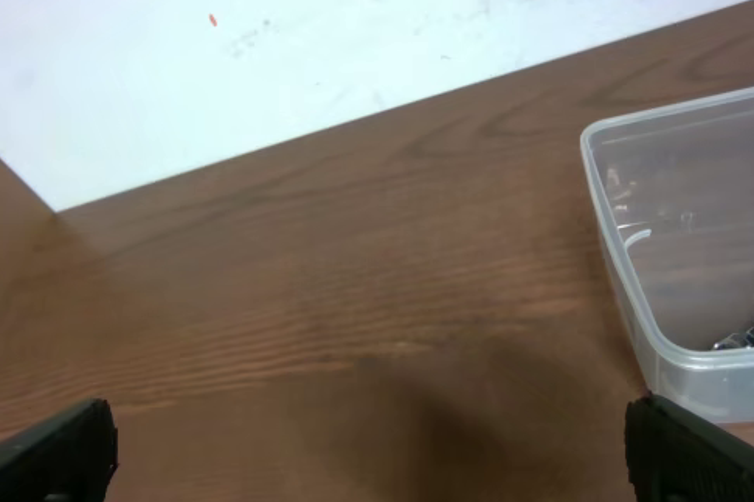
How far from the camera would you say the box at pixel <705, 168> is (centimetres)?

36.5 centimetres

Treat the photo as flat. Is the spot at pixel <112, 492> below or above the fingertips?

below

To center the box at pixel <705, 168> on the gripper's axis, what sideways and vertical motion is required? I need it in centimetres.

23.6 centimetres right, 4.1 centimetres down

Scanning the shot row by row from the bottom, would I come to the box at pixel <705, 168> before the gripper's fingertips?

no

